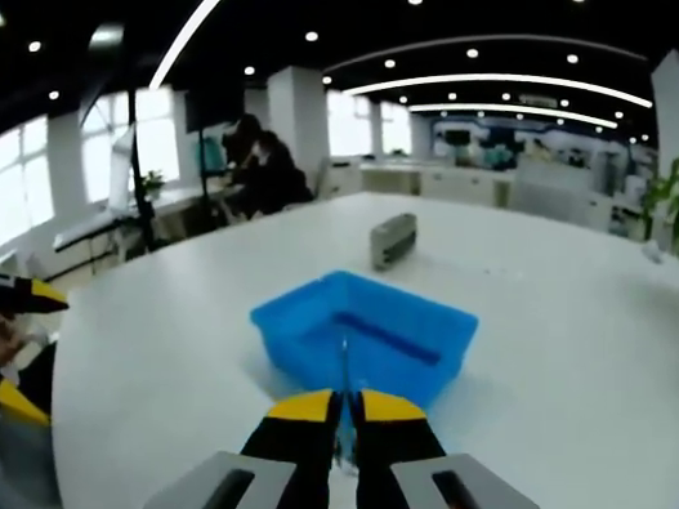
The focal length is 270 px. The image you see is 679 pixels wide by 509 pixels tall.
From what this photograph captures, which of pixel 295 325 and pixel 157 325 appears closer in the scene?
pixel 295 325

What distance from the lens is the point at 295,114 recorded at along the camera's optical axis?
359.0 centimetres

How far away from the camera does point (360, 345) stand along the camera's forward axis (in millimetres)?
265

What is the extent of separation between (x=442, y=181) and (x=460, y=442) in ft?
8.54

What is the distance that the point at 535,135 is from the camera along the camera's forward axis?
12.574 feet

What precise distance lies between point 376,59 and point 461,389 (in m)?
4.85

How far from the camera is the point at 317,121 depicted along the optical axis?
3.90m

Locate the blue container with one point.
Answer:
(366, 329)

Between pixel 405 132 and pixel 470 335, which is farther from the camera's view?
pixel 405 132

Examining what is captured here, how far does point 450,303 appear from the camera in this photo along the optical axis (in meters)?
0.33

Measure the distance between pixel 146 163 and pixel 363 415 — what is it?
15.166 feet

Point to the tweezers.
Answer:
(345,369)

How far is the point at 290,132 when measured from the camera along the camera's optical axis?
3.71 metres

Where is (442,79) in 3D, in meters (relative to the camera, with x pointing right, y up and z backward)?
(1.707, 2.935, -3.642)

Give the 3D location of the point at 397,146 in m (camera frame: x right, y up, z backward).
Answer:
(1.177, 2.212, -5.185)

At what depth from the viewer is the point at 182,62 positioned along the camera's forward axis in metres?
2.76

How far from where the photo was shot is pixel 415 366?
231 millimetres

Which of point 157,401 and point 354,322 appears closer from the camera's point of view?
point 157,401

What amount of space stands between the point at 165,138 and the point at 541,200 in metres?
4.69
